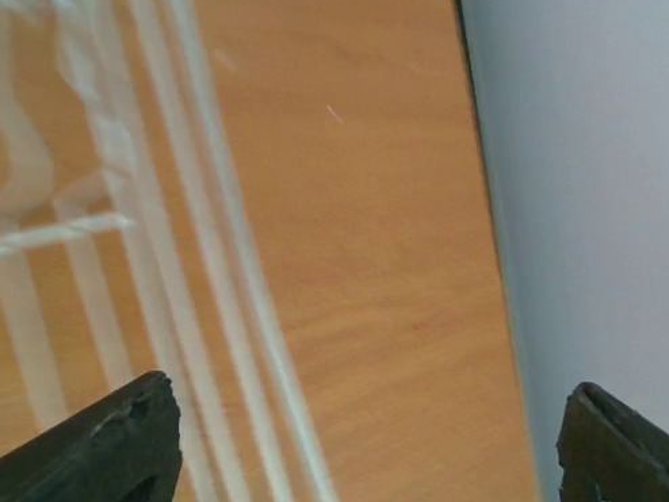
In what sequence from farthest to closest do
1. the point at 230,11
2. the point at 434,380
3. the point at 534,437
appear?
the point at 534,437 → the point at 434,380 → the point at 230,11

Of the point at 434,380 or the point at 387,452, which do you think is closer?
the point at 387,452

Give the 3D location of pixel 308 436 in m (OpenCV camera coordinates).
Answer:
(-0.015, 0.105, 0.309)

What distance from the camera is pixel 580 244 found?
1.361ft

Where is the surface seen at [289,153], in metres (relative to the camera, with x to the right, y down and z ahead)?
(-0.027, -0.059, 0.321)

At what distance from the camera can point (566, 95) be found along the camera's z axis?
1.358 feet

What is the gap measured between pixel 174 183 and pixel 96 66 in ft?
0.225

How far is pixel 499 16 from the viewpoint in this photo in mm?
462

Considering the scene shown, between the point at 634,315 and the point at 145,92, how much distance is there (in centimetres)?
36.4

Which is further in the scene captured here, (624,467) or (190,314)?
(190,314)

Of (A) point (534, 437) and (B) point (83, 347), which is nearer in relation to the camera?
(B) point (83, 347)

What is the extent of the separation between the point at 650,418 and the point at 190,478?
0.321 meters

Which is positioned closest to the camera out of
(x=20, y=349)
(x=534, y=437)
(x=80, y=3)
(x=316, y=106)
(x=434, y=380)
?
(x=20, y=349)

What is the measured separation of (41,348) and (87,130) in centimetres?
10.4

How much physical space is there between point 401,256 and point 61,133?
0.695ft

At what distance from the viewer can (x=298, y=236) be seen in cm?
31.9

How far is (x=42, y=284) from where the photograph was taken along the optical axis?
0.248m

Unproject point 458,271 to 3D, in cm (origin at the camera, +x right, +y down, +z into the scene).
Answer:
(9.1, 1.5, 38.5)

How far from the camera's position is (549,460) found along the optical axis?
0.457 m

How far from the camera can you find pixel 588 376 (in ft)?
1.375

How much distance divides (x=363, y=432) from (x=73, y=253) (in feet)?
0.631

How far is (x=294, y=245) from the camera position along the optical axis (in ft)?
1.042

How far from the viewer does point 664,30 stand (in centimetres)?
34.6
